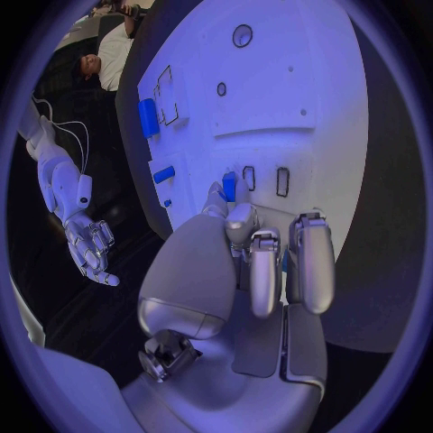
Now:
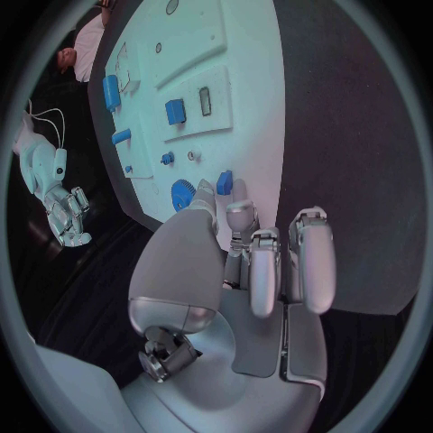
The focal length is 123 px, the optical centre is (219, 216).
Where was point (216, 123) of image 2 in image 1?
[289, 206]
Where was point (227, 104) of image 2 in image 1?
[306, 193]
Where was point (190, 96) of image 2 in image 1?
[265, 169]
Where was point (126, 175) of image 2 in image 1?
[163, 205]
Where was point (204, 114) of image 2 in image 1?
[278, 193]
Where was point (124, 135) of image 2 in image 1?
[167, 174]
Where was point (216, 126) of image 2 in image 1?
[289, 210]
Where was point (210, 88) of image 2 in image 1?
[291, 172]
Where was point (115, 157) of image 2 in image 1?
[148, 180]
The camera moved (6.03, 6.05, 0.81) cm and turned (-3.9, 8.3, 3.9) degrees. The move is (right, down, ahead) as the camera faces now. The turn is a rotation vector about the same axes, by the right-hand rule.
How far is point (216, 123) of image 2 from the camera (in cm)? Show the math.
Same point in image 1: (289, 206)
Lens distortion: too large to triangulate
Estimated depth ~ 11.9 cm
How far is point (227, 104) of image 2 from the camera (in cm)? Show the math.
Same point in image 1: (306, 193)
Lens distortion: too large to triangulate
Estimated depth ~ 10.4 cm
